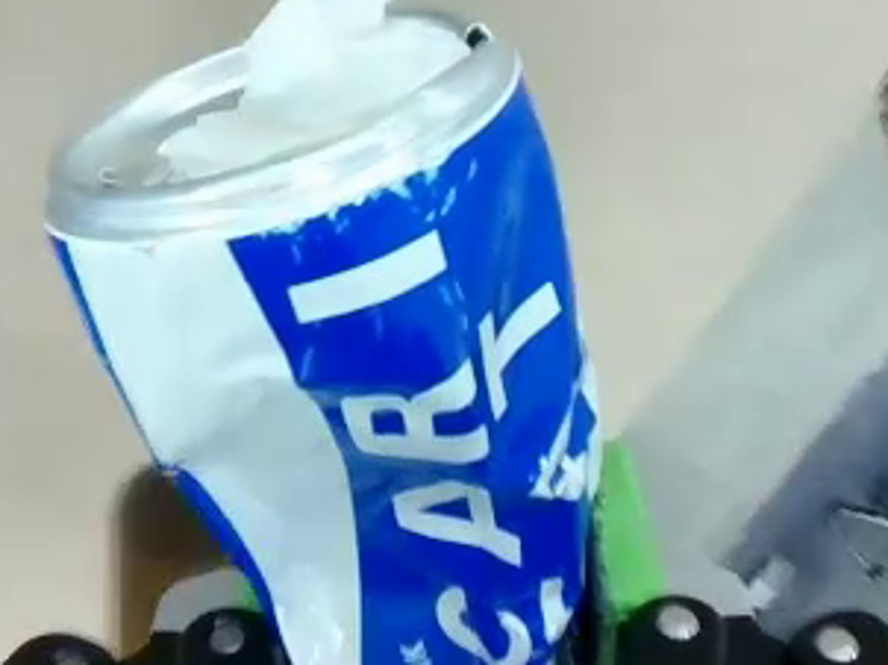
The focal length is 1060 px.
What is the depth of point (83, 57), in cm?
28.0
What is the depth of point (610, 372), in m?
0.364
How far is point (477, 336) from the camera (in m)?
0.098
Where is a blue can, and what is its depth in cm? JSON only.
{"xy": [336, 333], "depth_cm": 9.6}
